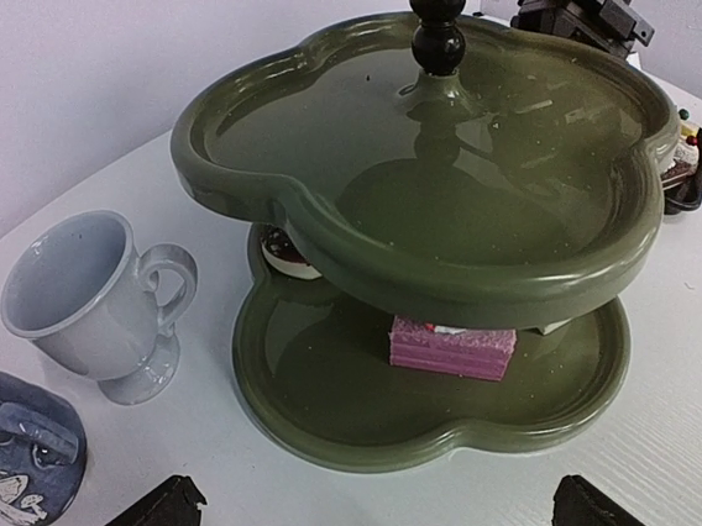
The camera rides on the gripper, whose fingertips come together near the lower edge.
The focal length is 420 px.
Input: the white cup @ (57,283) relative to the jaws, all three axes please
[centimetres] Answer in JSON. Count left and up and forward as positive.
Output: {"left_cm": 19.2, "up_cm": 0.5, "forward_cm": 12.1}
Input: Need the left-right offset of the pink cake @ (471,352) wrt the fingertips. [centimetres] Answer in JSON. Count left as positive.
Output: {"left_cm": -4.8}
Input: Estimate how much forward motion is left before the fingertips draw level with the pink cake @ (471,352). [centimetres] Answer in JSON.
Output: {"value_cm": 11.9}
